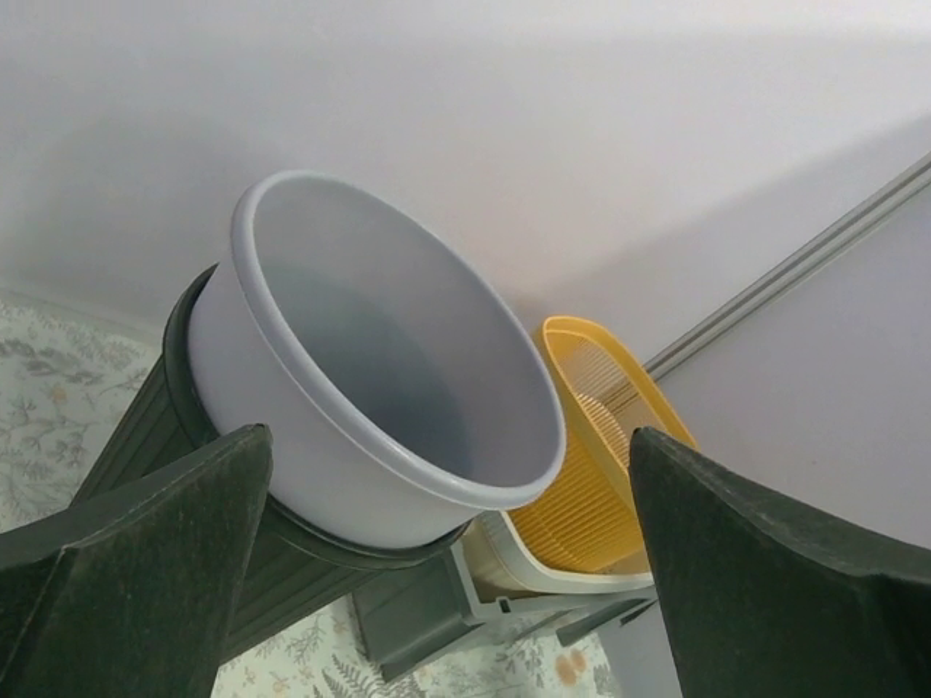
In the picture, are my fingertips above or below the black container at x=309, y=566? In the picture, the fingertips are above the black container at x=309, y=566.
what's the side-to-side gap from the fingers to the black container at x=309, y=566 Looks like 8.2 cm to the left.
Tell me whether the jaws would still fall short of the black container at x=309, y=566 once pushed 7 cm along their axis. No.
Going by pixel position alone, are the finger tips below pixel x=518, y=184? Yes.
